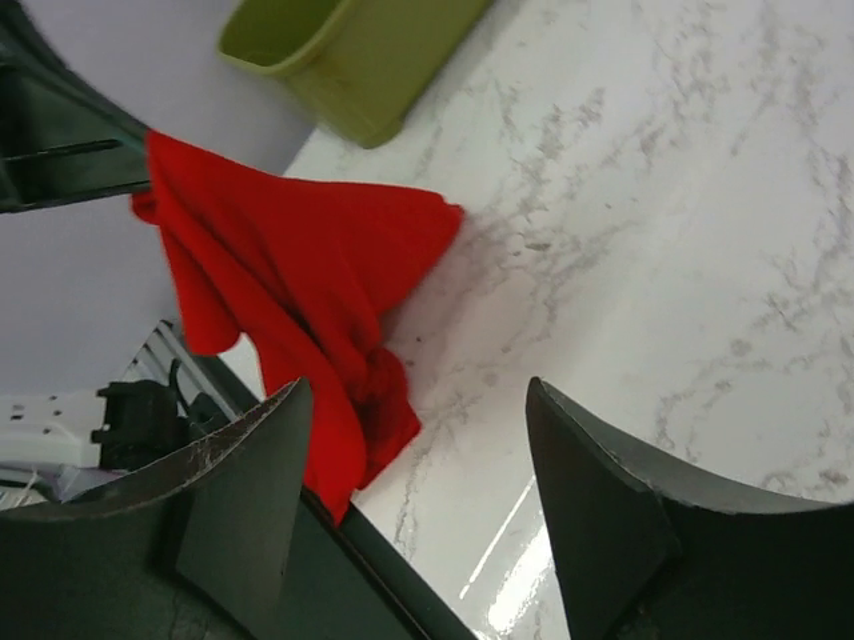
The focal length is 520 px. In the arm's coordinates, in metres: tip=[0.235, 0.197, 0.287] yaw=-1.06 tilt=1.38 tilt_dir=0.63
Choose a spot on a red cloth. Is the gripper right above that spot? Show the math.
Red cloth: at (295, 263)
Spot straight below the gripper: (635, 510)
Offset right in the picture: about -0.132 m
Offset up in the picture: about 0.131 m
Picture right, in the arm's axes = (cos(yaw), sin(yaw)) = (cos(-1.06), sin(-1.06)) = (0.489, -0.872)
Picture up, in the arm's axes = (-sin(yaw), cos(yaw)) = (0.872, 0.489)
Move = offset right * picture right + offset up * picture up = -0.132 * (0.489, -0.872) + 0.131 * (0.872, 0.489) = (0.050, 0.179) m
Goal = tip + move = (0.235, 0.197) + (0.050, 0.179) = (0.285, 0.376) m
Length of the move = sqrt(0.050^2 + 0.179^2) = 0.186 m
Lined up (within 0.02 m)? 0.186 >= 0.02, so no
